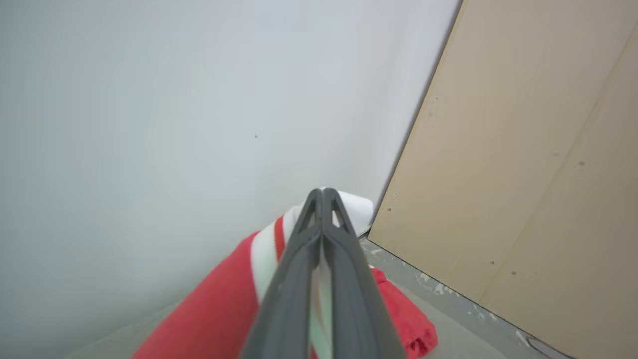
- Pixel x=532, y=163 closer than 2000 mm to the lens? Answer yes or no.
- Yes.
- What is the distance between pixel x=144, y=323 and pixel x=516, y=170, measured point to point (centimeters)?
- It comes to 88.8 cm.
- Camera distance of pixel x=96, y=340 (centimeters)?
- 23.8 cm.
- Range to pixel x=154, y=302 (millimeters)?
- About 310 mm.
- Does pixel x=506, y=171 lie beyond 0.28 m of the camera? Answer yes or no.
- Yes.
